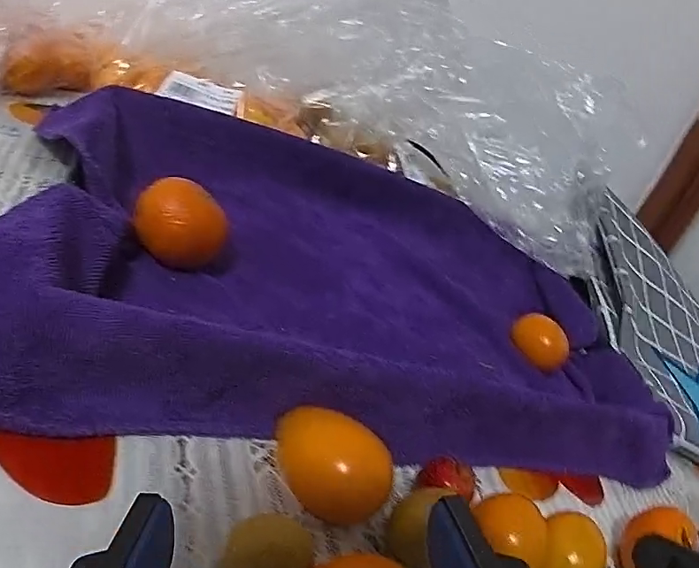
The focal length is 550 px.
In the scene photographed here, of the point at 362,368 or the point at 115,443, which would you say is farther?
the point at 362,368

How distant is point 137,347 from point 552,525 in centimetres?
15.9

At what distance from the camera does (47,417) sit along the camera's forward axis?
0.136 metres

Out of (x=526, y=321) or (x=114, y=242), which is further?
(x=526, y=321)

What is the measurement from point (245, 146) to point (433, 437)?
21.4cm

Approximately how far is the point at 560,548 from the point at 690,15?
2.360 ft

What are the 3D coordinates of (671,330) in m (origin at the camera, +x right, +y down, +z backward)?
(0.324, 0.034, -0.477)

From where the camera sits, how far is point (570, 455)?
0.248 metres

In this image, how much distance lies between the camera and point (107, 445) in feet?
0.482

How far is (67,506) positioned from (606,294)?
17.83 inches

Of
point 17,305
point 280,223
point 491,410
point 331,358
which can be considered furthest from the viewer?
point 280,223

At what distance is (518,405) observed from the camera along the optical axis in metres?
0.214

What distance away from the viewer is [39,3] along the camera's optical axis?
1.218 ft

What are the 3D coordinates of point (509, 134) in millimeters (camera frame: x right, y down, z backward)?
(135, -129, -437)

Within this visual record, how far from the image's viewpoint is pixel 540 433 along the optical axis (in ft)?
0.754

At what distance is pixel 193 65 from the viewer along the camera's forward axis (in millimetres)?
380

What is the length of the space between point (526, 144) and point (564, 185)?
0.047m

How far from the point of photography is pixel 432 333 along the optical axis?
288 mm

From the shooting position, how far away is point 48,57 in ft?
1.064

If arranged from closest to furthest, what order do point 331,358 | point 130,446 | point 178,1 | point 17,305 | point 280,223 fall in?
point 17,305 → point 130,446 → point 331,358 → point 280,223 → point 178,1

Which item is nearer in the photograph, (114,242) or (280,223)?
(114,242)

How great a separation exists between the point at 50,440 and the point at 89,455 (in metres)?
0.013

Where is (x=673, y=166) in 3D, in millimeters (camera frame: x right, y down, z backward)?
(478, -189, -691)
